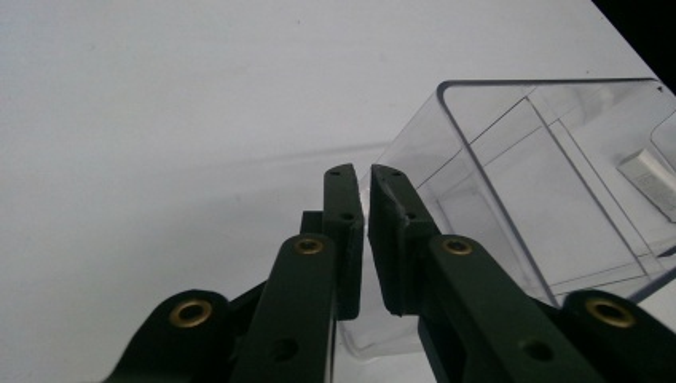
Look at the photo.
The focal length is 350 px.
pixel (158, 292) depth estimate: 13.3 centimeters.
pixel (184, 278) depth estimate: 13.8 centimeters.
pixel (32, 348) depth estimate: 11.3 centimeters.
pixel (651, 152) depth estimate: 14.6 centimeters.
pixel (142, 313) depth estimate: 12.8 centimeters.
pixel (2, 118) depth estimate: 14.0 centimeters.
